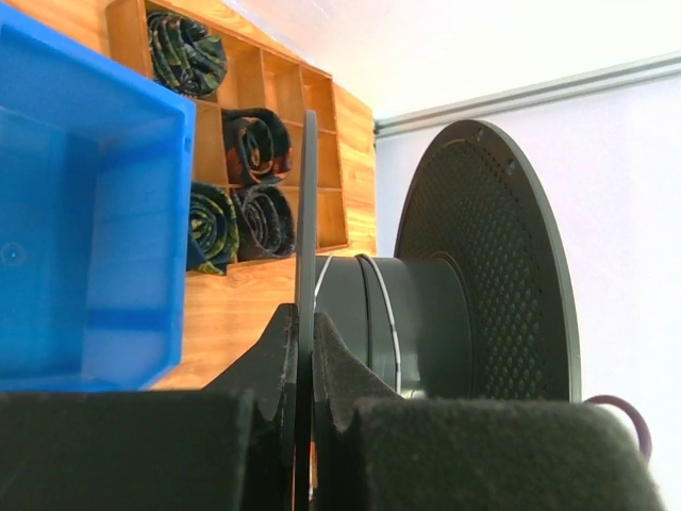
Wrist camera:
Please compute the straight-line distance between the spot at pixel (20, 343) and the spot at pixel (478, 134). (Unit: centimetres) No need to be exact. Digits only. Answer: 35
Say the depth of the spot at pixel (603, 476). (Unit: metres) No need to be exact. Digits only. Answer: 0.03
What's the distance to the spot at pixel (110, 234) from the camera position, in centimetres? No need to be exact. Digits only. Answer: 38
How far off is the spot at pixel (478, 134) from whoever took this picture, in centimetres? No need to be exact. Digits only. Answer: 17
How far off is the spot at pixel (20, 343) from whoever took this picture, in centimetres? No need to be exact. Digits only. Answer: 33
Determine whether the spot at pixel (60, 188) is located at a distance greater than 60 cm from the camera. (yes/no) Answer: No.
